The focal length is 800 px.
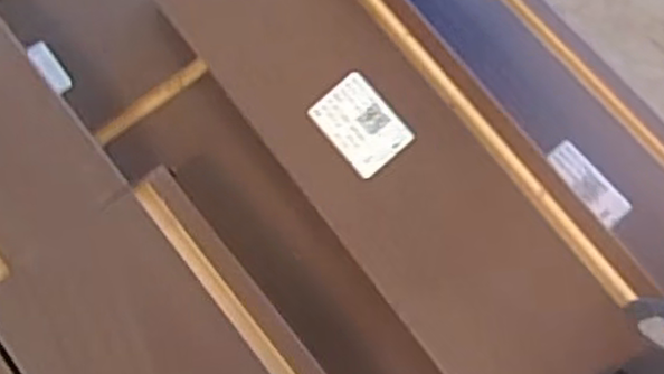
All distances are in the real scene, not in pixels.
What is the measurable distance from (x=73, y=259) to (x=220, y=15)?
0.608 ft

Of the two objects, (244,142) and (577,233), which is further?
(244,142)

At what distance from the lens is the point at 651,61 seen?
3.639ft

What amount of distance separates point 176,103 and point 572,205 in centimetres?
27.3

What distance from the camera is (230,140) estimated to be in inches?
21.56

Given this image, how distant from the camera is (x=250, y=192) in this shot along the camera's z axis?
540mm

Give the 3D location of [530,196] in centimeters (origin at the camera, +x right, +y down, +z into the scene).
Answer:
(12.2, 0.6, 48.1)

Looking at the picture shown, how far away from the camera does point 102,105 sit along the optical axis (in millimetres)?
566

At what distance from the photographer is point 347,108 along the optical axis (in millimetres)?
512

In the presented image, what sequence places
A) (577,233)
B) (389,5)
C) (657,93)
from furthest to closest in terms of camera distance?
1. (657,93)
2. (389,5)
3. (577,233)

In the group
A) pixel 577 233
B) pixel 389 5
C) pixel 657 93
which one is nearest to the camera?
pixel 577 233

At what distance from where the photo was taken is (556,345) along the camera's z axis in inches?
18.31

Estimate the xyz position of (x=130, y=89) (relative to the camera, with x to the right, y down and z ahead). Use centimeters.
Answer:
(-13.7, -6.8, 56.8)

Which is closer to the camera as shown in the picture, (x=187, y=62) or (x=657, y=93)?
(x=187, y=62)

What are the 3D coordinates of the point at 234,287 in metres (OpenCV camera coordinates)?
(-0.059, 0.061, 0.505)

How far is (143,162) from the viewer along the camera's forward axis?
0.545 m

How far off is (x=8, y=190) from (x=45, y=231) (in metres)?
0.038

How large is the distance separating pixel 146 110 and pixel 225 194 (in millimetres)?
81

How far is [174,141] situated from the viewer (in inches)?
21.70

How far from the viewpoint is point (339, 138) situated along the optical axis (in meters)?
0.510

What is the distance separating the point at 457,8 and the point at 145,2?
0.217 meters

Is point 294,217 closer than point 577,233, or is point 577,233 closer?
point 577,233
